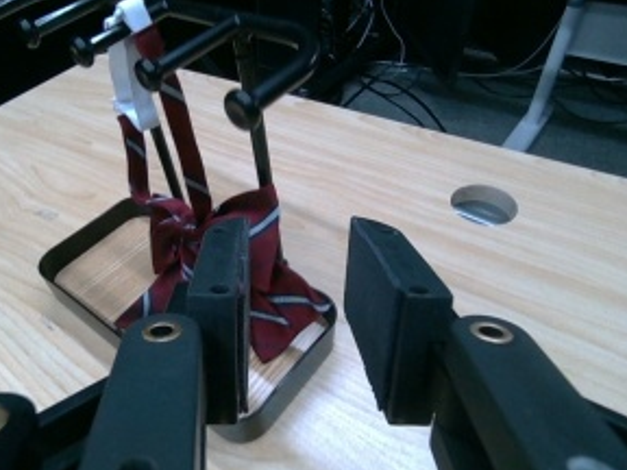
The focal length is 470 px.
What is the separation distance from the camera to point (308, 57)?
0.526 ft

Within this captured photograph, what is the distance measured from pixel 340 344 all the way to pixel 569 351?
135mm

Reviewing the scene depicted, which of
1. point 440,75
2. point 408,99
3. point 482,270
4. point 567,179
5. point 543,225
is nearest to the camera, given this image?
point 482,270

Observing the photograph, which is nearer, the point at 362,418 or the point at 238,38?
the point at 238,38

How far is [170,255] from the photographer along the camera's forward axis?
30.8 centimetres

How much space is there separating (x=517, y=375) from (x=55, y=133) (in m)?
0.542

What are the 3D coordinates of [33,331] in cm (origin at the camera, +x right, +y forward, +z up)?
(-19.3, 30.6, -6.7)

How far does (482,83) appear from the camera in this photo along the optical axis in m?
1.858

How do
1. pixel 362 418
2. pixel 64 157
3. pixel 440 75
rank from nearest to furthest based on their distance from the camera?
pixel 362 418 < pixel 64 157 < pixel 440 75

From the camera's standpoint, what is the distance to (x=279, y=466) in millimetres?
247

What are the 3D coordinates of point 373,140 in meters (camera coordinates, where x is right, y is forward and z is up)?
(0.055, 0.462, 0.090)

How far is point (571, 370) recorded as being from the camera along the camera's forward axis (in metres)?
0.289

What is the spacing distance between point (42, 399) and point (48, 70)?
122.9 cm

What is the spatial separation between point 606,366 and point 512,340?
268 mm

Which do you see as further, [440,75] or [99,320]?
[440,75]

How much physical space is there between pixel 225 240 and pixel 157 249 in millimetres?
233

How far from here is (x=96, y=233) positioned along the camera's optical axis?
13.72 inches

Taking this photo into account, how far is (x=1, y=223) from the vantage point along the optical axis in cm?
38.6

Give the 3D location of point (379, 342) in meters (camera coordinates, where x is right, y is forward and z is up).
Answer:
(0.011, 0.084, -0.019)

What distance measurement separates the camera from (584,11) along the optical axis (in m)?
1.386

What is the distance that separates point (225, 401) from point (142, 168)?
254 mm

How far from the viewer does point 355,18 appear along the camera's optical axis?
71.53 inches
